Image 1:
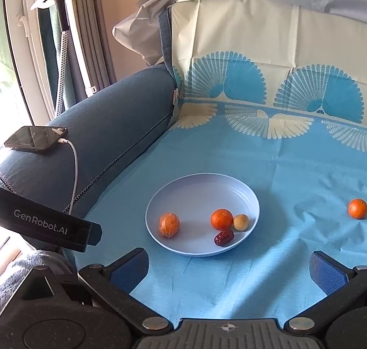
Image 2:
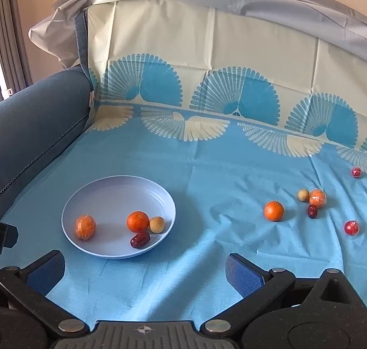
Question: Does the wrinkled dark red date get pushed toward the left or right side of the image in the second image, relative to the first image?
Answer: left

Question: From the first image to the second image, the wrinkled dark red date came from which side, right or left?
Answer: right

